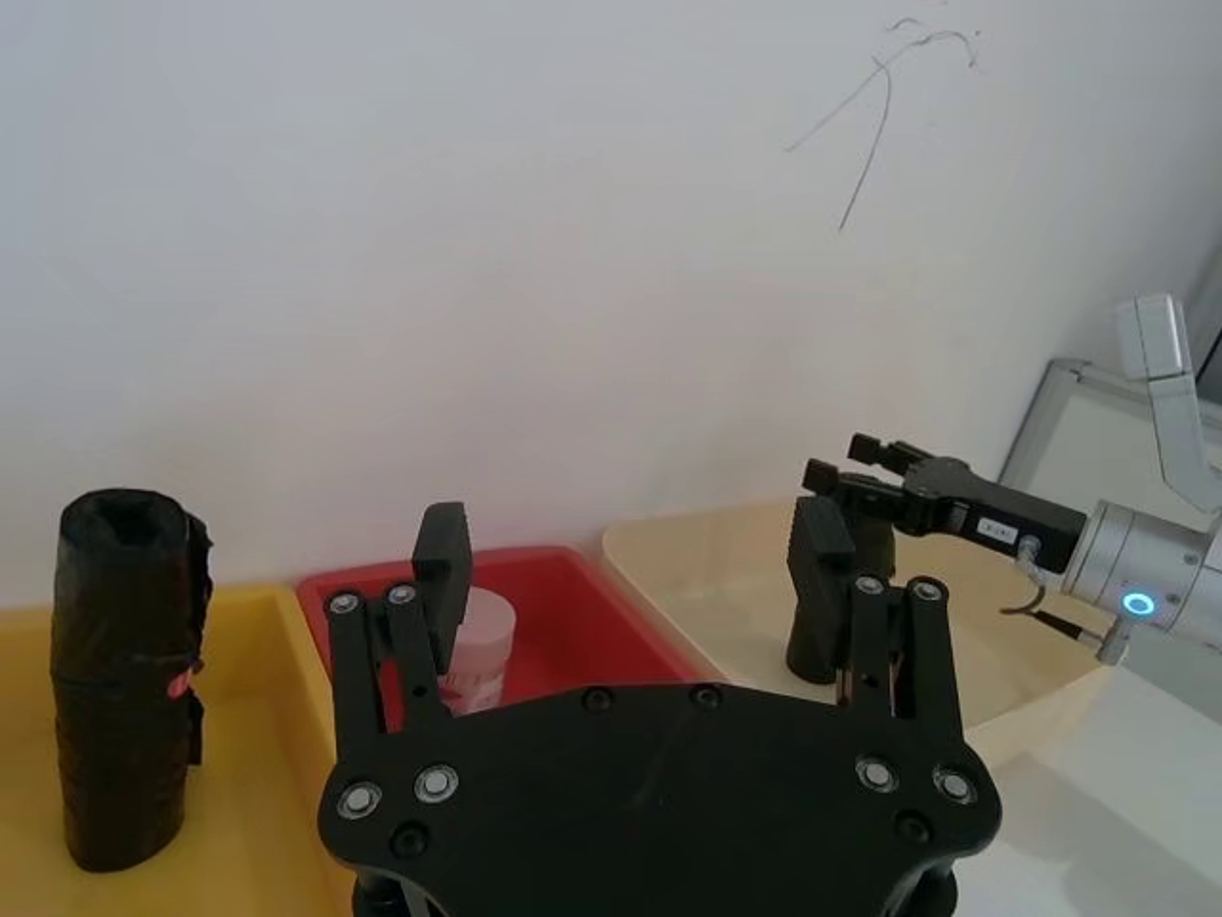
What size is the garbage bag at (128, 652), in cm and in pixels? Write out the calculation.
Physical span ~ 15.9 cm
Edges: (116, 867), (138, 492)
Apparent span = sqrt((138 - 116)**2 + (867 - 492)**2) = 376 px
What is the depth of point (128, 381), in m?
0.322
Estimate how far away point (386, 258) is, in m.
0.373
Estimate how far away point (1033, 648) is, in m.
0.635
